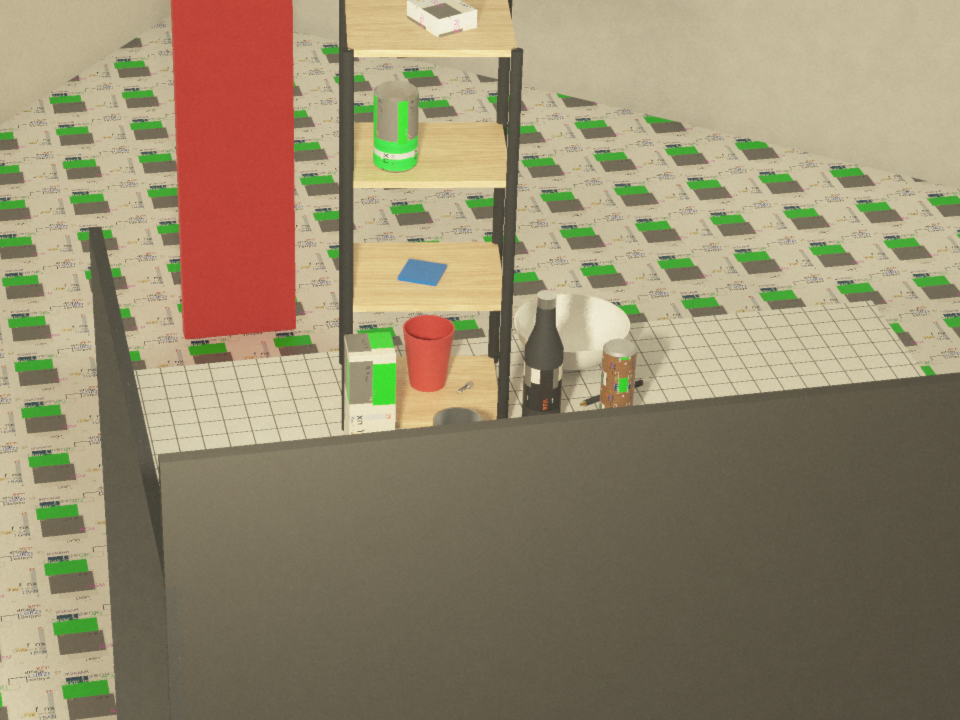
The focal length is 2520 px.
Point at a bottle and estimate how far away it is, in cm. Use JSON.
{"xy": [543, 361], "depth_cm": 384.3}
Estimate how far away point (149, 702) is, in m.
3.57
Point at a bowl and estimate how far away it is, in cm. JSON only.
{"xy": [578, 327], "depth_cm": 415.9}
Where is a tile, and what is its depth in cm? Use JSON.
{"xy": [422, 272], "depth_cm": 387.5}
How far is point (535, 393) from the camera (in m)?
3.88
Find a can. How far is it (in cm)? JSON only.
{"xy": [395, 126], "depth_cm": 366.9}
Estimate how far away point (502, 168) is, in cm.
373.5
